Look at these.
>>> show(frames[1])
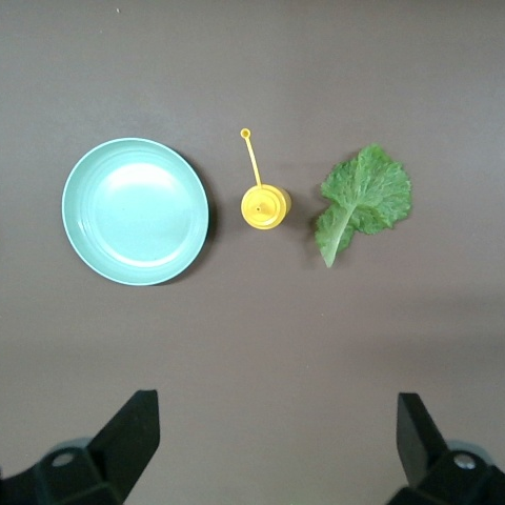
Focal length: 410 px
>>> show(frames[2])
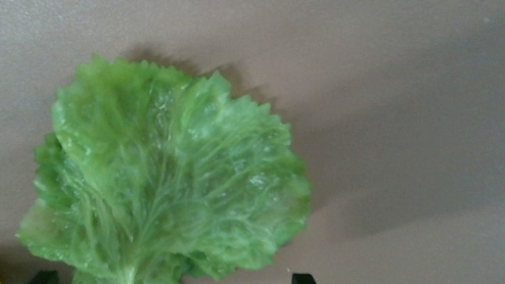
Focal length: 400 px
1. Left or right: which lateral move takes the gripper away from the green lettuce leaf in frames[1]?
left
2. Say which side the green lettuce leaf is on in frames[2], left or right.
left
